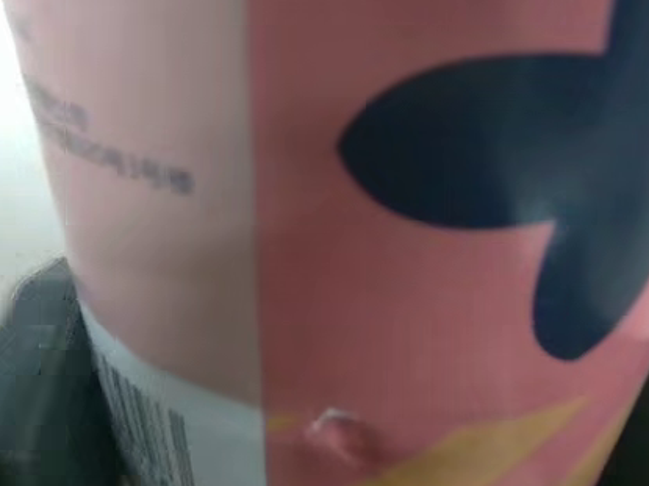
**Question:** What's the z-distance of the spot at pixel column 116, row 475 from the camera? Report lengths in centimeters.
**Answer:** Roughly 7 centimeters

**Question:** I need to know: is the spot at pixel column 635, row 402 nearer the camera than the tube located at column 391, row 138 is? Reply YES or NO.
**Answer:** NO

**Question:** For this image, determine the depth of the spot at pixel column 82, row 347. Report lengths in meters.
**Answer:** Roughly 0.06 meters

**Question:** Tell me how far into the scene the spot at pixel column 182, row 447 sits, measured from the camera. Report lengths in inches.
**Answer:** Roughly 2 inches

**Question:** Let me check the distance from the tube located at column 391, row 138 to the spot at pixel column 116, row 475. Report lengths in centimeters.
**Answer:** Roughly 5 centimeters

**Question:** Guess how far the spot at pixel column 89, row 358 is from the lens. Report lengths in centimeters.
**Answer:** Roughly 6 centimeters

